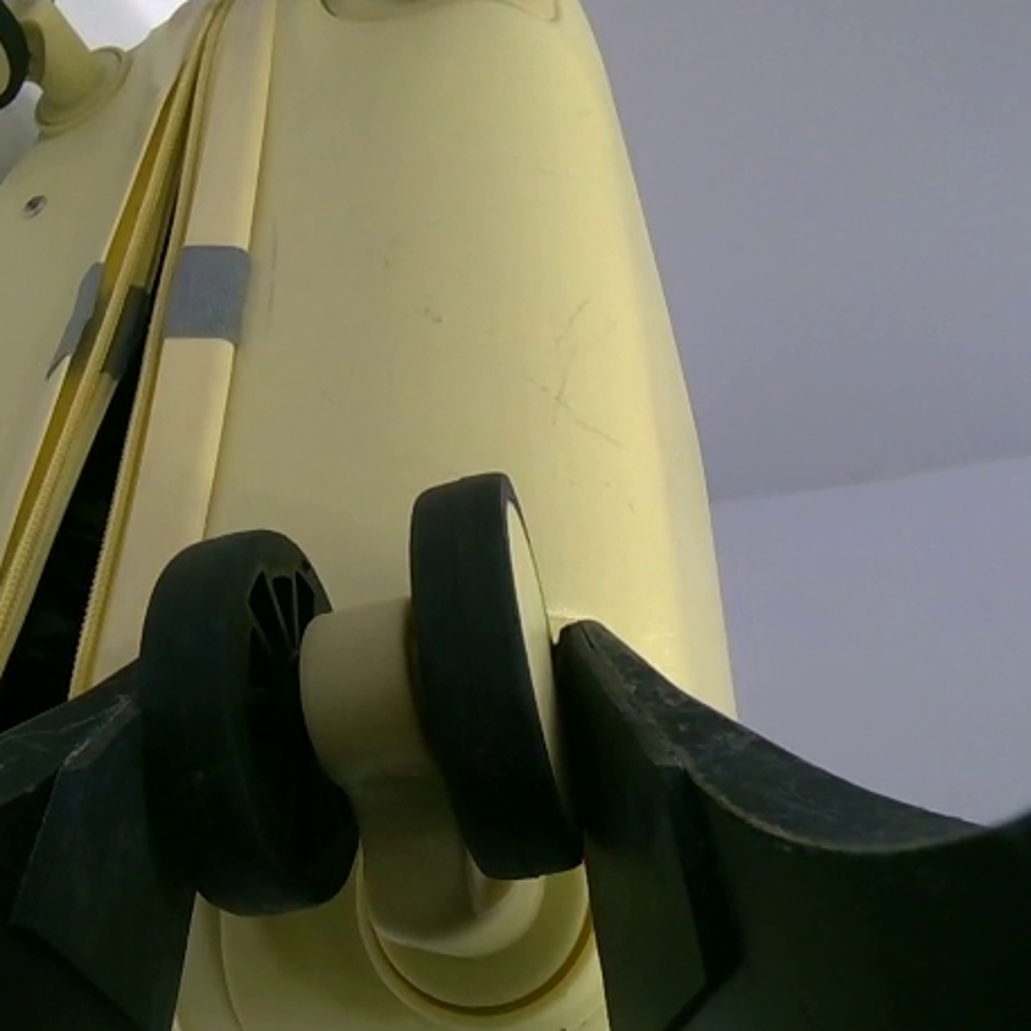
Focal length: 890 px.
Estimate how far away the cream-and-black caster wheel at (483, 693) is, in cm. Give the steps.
True size ≈ 5.3 cm
Edge pixels: (449, 484), (514, 878)
Size in pixels = √((514 - 449)² + (878 - 484)²) = 399 px
Depth = focal length × true size / size in pixels = 890 × 5.3 / 399 = 11.8 cm
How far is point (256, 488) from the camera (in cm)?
19.0
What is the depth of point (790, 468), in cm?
99.7
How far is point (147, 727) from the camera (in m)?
0.104
